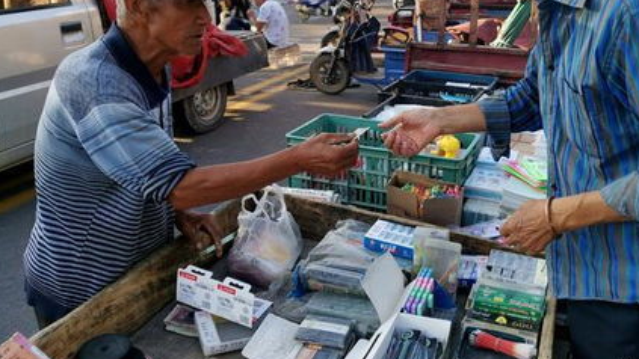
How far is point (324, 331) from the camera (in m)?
1.53
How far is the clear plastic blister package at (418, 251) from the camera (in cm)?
189.2
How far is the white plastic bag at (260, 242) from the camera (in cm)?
194.7
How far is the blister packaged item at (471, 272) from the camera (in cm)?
187.2
